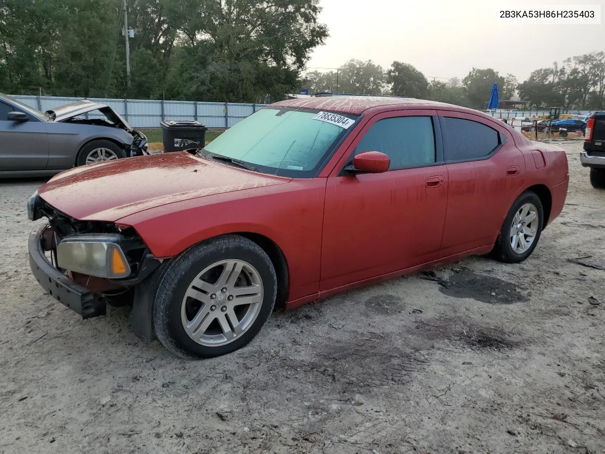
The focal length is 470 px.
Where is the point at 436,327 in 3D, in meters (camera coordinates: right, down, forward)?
(0.97, 0.73, 3.45)

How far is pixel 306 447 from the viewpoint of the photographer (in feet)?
7.18

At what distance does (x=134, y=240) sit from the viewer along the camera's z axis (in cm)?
251

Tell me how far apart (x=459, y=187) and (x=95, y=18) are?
39.8 m

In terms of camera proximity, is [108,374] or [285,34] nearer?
[108,374]

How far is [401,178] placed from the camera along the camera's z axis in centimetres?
361

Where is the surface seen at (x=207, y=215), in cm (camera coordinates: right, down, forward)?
(-53, -6, 264)

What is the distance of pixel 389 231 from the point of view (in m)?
3.57

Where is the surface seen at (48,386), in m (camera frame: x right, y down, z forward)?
(-1.37, 0.86, 2.56)

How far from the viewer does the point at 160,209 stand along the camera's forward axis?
2.56m

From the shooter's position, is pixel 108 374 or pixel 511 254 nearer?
pixel 108 374

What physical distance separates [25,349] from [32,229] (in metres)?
2.93

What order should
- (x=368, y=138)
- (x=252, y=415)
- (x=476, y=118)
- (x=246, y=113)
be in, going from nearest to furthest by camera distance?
(x=252, y=415) → (x=368, y=138) → (x=476, y=118) → (x=246, y=113)

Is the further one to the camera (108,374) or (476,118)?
(476,118)

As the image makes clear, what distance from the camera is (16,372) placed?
2.68 metres

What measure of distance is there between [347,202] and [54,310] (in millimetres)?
2232

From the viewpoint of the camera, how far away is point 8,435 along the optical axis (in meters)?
2.19

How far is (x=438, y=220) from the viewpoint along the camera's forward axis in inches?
153

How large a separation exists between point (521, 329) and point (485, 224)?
118 cm

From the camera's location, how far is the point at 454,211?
3994mm

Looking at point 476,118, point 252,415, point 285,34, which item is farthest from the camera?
point 285,34

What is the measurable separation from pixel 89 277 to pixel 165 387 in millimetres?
753

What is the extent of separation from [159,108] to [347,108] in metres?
24.7
